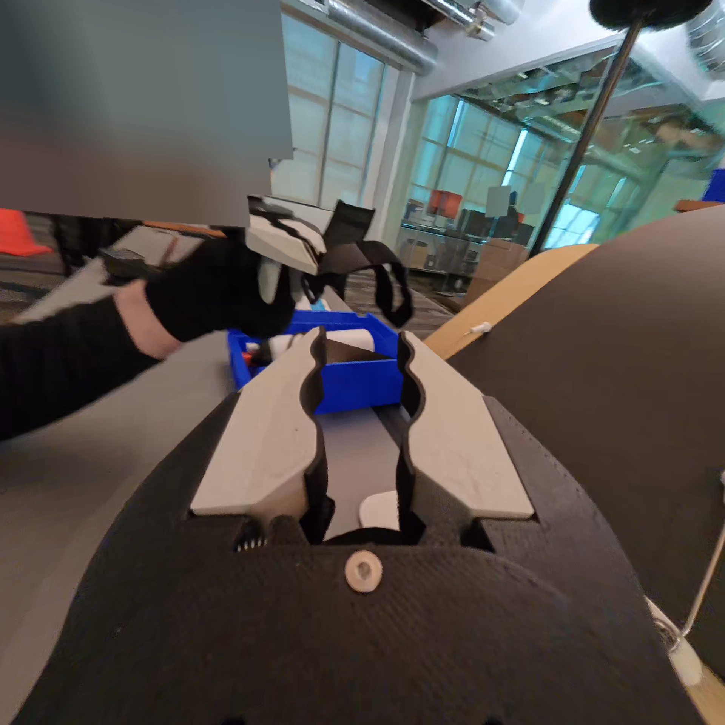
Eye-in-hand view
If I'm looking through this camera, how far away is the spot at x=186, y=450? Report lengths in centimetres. 7.5 cm
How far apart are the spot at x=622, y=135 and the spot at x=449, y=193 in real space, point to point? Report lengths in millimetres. 2155 mm
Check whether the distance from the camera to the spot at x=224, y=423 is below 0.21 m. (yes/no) yes
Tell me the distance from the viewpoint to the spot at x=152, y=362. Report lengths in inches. 12.7 in
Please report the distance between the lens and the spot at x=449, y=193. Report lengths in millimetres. 4987 mm
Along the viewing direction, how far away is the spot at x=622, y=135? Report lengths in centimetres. 369.0 cm
